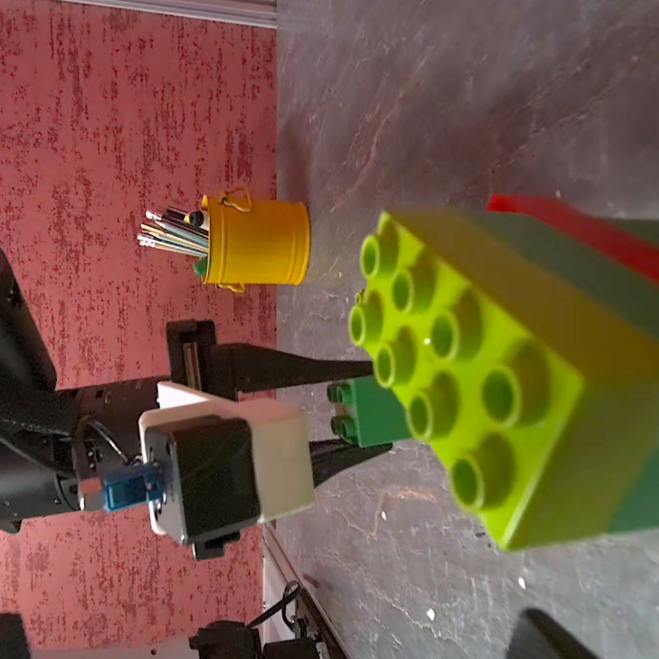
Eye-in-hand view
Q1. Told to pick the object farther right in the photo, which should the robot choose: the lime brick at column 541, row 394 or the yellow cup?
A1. the lime brick

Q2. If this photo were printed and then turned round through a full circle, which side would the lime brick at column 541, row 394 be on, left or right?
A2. right

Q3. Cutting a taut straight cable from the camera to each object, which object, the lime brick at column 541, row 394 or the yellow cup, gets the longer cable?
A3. the yellow cup

